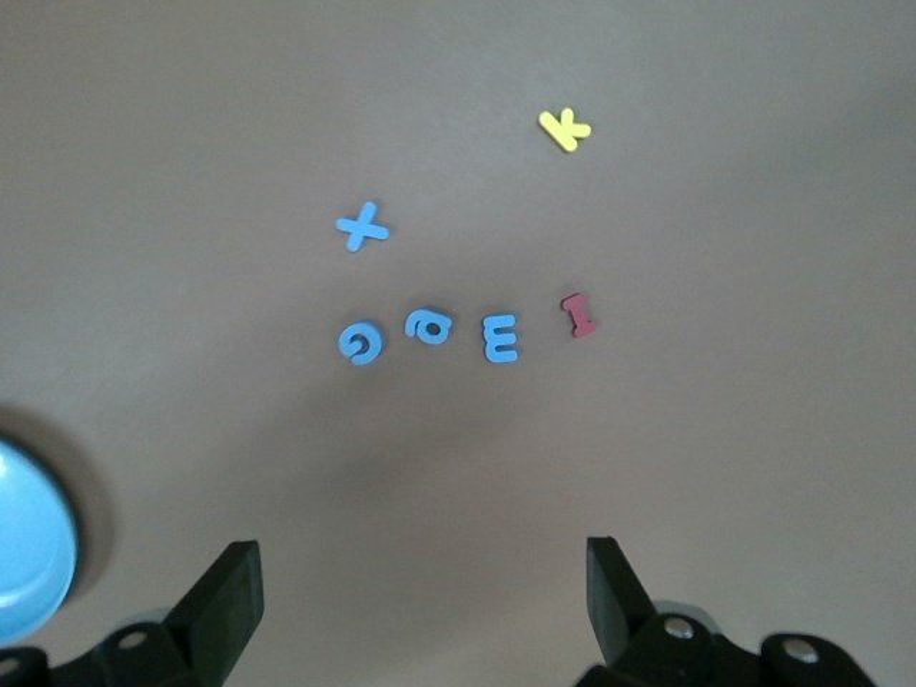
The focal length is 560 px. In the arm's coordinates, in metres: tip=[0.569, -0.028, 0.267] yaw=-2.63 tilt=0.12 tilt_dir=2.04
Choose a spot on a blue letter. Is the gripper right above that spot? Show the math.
Blue letter: pixel (497, 349)
Spot straight below the gripper: (444, 342)
Error right in the image ≈ 0.040 m
Error up in the image ≈ -0.006 m
Image right, in the arm's axes = (cos(yaw), sin(yaw)) = (cos(-2.63), sin(-2.63)) = (-0.872, -0.490)
Image up, in the arm's axes = (-sin(yaw), cos(yaw)) = (0.490, -0.872)
Move = error right × image right + error up × image up = 0.040 × (-0.872, -0.490) + (-0.006) × (0.490, -0.872) = (-0.038, -0.014) m
Target = tip + move = (0.569, -0.028) + (-0.038, -0.014) = (0.531, -0.042) m
Distance to move = √((-0.038)² + (-0.014)²) = 0.040 m
Lined up (within 0.02 m)? 0.040 ≥ 0.02, so no
